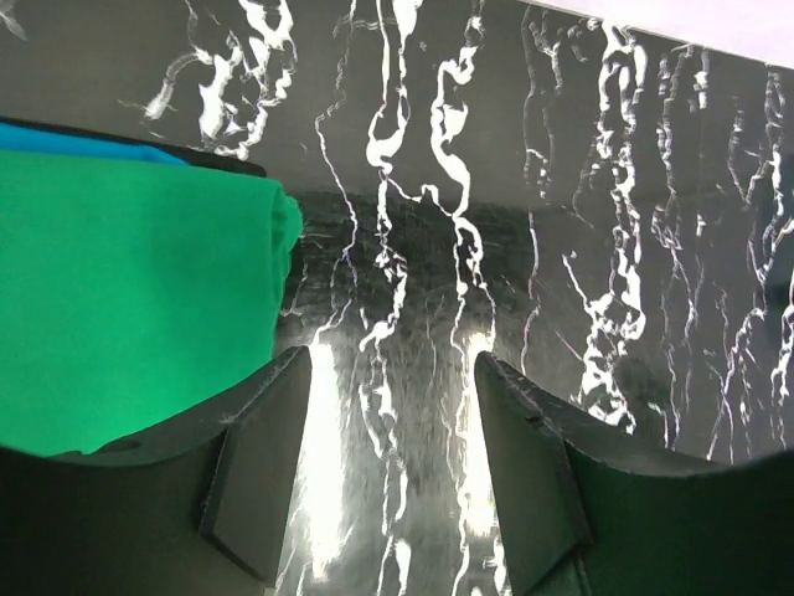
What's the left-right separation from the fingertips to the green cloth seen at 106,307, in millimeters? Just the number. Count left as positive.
103
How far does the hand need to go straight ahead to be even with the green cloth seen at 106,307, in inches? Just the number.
1.1
